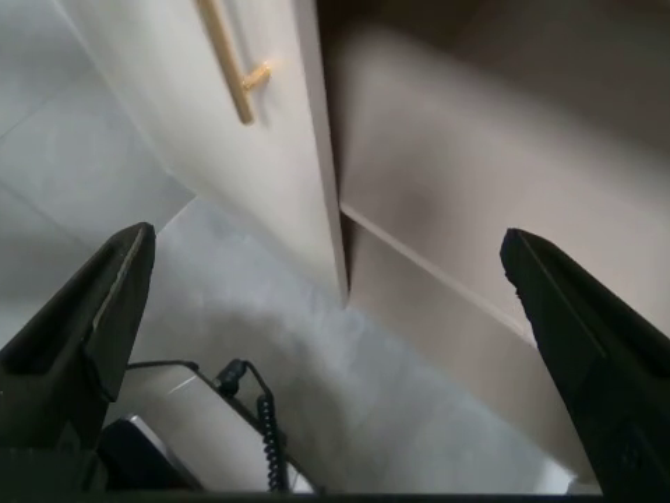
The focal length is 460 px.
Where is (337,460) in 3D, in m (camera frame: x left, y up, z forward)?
(-0.002, -0.361, 0.791)

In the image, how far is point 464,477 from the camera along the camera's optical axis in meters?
0.760

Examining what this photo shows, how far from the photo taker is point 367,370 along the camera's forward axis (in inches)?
32.47

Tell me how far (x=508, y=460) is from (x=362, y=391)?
0.255 meters

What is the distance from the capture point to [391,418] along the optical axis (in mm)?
797

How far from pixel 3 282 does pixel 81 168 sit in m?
0.239

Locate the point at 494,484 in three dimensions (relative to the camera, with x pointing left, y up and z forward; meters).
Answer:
(-0.255, -0.374, 0.753)

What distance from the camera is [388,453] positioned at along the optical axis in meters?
0.783

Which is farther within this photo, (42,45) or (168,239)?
(168,239)

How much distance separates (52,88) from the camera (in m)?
0.606

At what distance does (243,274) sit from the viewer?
2.989ft

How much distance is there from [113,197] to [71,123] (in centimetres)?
17.4

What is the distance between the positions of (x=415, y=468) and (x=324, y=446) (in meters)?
0.156

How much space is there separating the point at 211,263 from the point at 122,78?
0.420 m

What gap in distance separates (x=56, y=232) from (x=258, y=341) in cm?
41.1

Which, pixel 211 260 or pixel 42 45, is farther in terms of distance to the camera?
pixel 211 260

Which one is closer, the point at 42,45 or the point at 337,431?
the point at 42,45

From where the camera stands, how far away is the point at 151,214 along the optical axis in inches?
35.35

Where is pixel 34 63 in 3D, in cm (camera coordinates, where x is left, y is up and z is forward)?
(39.8, 24.9, 56.8)

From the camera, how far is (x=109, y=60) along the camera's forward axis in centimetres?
57.8

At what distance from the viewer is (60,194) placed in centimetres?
71.6
